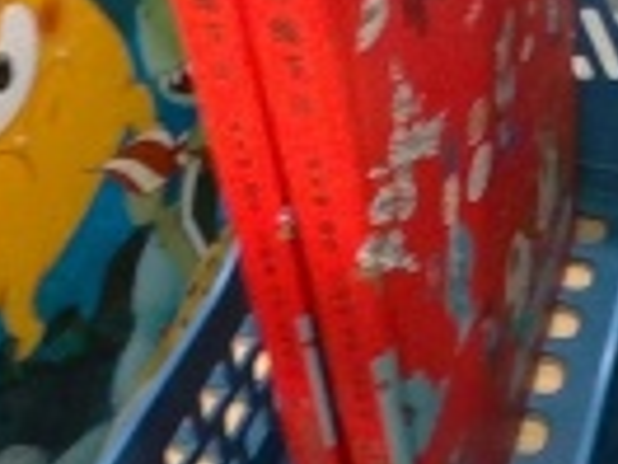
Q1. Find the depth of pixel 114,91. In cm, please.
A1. 26.2 centimetres

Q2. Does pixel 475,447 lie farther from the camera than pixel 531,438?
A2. no

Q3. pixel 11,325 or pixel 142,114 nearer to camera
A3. pixel 11,325

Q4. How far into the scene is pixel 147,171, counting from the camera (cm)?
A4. 28.0 centimetres

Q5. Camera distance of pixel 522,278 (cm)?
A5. 27.7 centimetres

